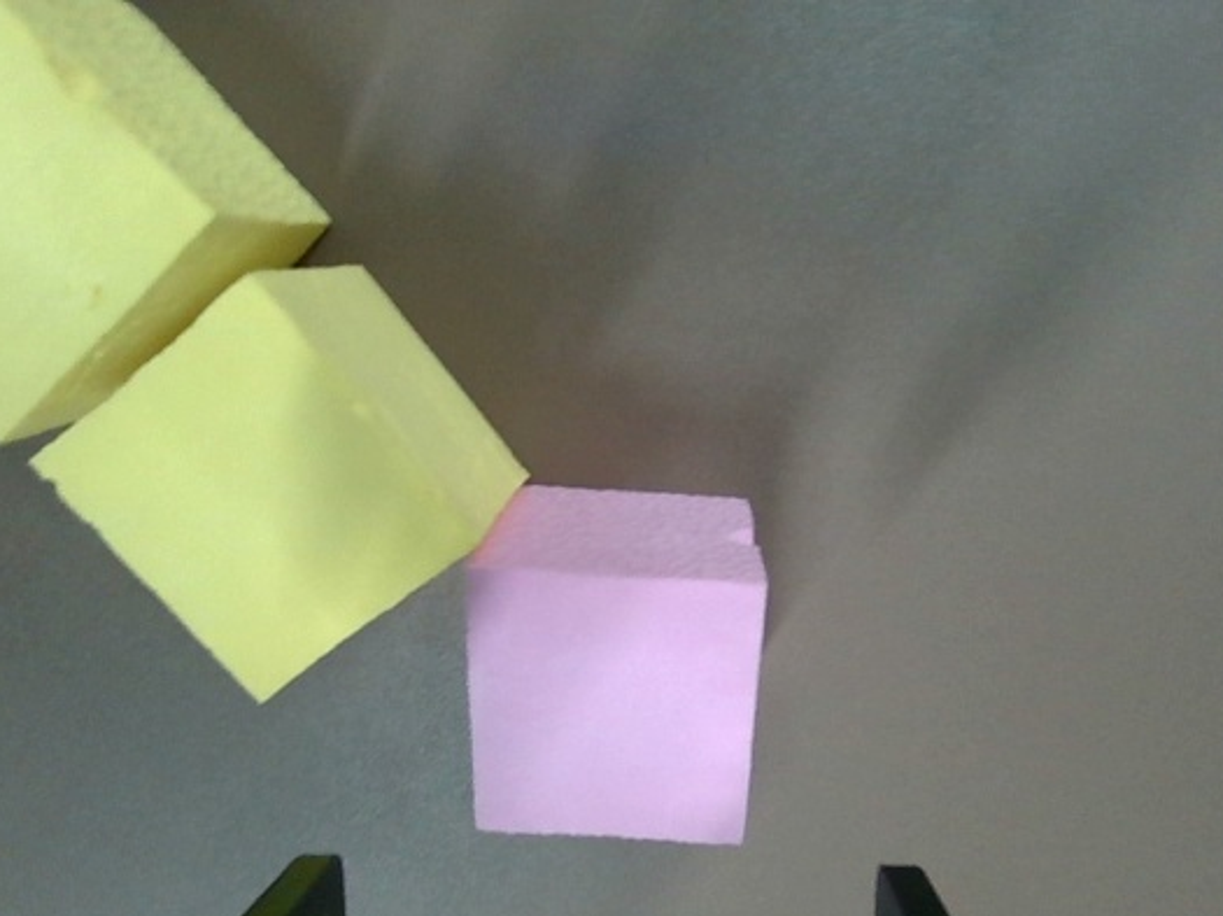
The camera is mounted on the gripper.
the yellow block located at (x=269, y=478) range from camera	0.17 m
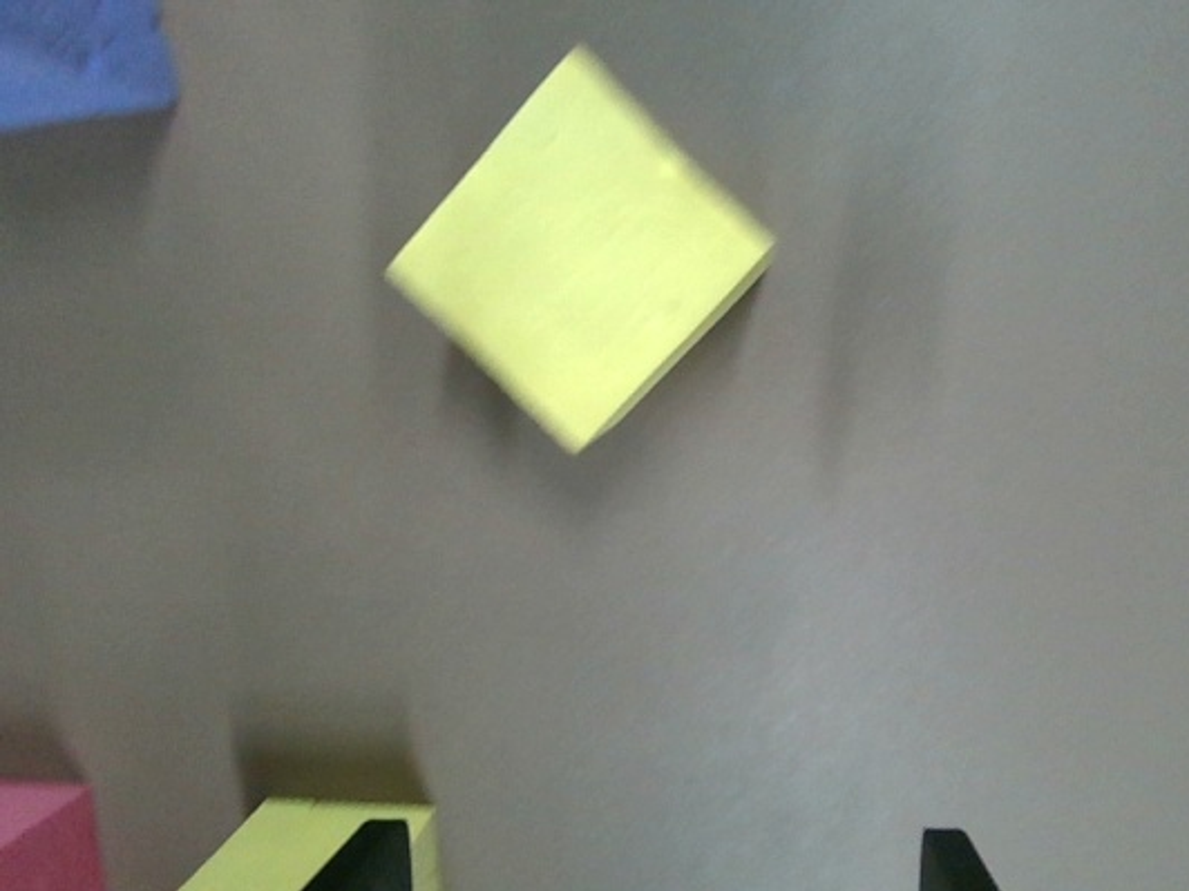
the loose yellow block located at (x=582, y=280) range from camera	0.19 m
